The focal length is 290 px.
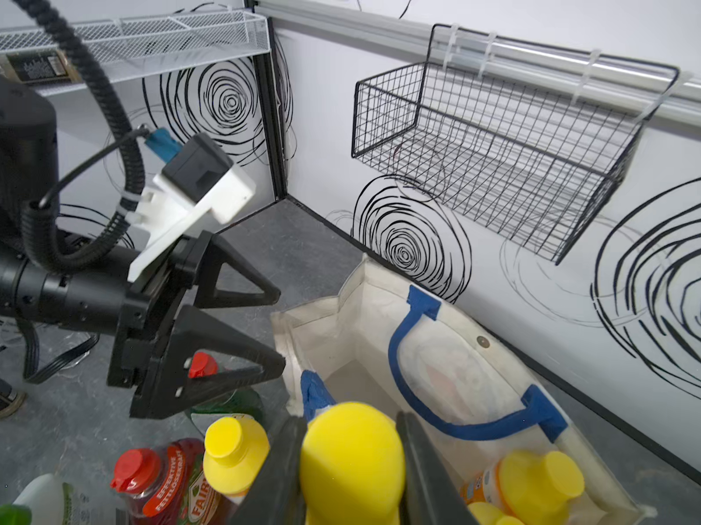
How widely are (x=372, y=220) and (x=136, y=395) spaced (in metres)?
0.60

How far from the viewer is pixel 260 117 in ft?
2.45

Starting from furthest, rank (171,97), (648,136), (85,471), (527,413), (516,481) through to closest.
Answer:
(171,97) → (85,471) → (648,136) → (527,413) → (516,481)

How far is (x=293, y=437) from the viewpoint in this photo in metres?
0.08

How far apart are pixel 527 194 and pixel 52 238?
1.712ft

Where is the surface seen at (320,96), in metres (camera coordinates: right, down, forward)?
(-0.067, -0.343, 0.648)

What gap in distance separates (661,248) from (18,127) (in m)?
0.60

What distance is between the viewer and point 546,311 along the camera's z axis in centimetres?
51.6

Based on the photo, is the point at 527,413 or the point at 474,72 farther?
the point at 474,72

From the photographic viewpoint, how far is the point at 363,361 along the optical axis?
50.2 cm

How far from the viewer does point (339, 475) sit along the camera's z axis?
2.91 inches

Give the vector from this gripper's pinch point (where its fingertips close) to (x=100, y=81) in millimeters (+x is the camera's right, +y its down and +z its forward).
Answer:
(-122, -132, 46)

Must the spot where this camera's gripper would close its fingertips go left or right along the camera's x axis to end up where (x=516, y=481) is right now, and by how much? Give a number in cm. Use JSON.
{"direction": "right", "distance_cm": 13.9}

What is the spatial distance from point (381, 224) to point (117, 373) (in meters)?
0.58

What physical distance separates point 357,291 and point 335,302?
0.05 metres

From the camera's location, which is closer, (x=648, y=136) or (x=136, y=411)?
(x=136, y=411)

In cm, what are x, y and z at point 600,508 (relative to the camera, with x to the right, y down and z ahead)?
(19.3, 17.7, 22.7)

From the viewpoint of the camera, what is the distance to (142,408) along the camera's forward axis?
0.558ft

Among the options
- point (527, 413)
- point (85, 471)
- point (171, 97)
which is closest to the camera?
point (527, 413)

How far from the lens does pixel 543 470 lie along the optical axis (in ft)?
0.74

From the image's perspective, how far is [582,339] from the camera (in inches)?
19.40

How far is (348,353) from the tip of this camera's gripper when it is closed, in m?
0.38

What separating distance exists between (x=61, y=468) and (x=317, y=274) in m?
0.48

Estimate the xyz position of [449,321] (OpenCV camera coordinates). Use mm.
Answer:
(112, 63, 335)

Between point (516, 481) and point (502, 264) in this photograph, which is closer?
point (516, 481)

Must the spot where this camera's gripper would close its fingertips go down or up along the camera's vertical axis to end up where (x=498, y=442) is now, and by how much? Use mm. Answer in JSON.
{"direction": "down", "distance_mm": 127}

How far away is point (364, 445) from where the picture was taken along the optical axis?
3.07 inches
